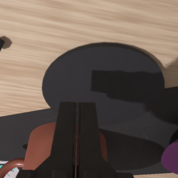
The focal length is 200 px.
the coaster at pixel (x=105, y=81) further than 7.8 cm from cam
Return a boolean.
=> true
What's the range from the camera to point (x=34, y=75) (cm)?
=> roughly 15.2 cm
Point (x=36, y=145) further away than point (x=50, y=91)? Return a boolean.
=> true
Point (x=58, y=84) and the coaster at pixel (x=105, y=81): distance (cm)?
=> roughly 3.6 cm
In this image, is point (x=131, y=105) over 40 cm away from the camera? Return a boolean.
=> false
Work out how far point (x=50, y=91) is from point (x=12, y=79). [cm]
=> roughly 3.2 cm
Which is closer to where the photo was taken from, point (x=12, y=79) or point (x=169, y=22)?
=> point (x=169, y=22)
